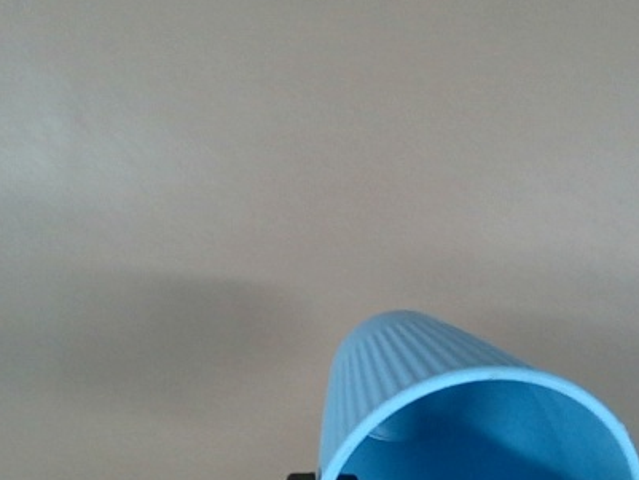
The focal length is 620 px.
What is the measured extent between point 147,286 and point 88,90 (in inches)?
4.74

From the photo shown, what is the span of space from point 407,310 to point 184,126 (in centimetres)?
17.5

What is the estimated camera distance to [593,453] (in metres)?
0.158

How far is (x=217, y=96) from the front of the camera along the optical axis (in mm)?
382

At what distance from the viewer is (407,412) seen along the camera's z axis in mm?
264

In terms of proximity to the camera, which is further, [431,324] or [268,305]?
[268,305]

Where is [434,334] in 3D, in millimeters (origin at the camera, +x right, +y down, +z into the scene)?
(43, 35, 226)

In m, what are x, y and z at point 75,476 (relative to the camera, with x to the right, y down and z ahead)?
(-0.156, 0.151, 0.390)

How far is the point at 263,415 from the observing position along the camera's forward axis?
1.276 ft

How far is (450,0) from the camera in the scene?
380 mm

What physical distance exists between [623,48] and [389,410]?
1.117 ft

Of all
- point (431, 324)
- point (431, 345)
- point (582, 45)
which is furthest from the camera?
point (582, 45)

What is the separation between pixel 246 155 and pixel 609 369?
10.64 inches

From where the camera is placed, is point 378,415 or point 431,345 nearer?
point 378,415

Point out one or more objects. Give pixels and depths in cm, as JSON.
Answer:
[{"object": "cup", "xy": [480, 471], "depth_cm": 21.6}]

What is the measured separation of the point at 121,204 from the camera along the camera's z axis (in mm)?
385

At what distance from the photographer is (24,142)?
383mm

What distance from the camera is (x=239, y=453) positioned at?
15.34 inches
